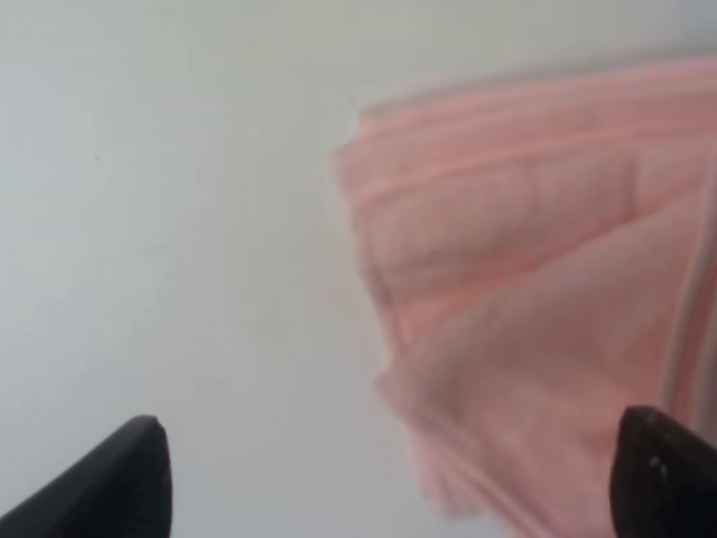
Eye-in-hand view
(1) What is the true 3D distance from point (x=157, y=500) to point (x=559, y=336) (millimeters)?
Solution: 143
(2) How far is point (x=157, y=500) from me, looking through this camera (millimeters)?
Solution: 102
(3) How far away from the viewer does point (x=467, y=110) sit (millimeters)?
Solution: 198
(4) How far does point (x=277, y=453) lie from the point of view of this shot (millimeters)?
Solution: 223
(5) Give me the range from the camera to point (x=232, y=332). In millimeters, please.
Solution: 212
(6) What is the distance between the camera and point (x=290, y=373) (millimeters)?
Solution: 216
